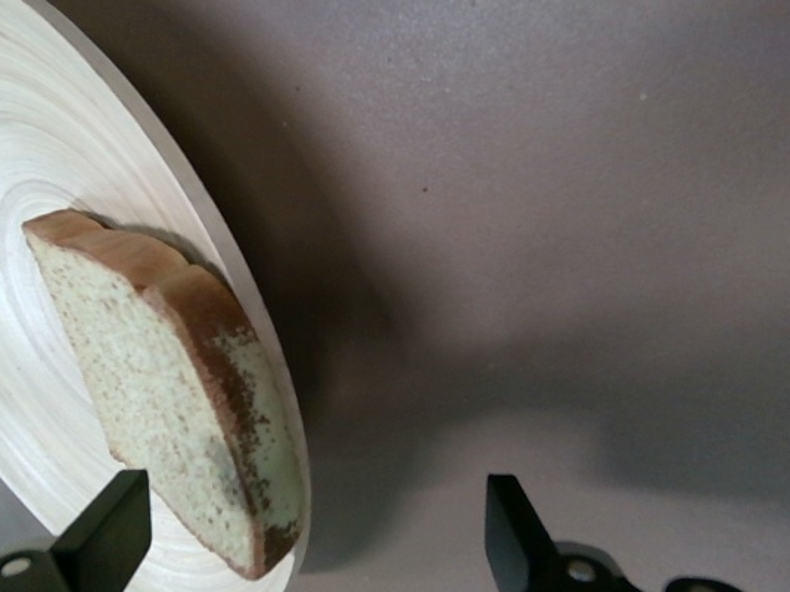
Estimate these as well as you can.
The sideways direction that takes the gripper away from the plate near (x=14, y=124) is right.
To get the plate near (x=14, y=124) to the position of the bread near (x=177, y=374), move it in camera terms 7.9 cm to the right, 8.3 cm down and 5.5 cm back.
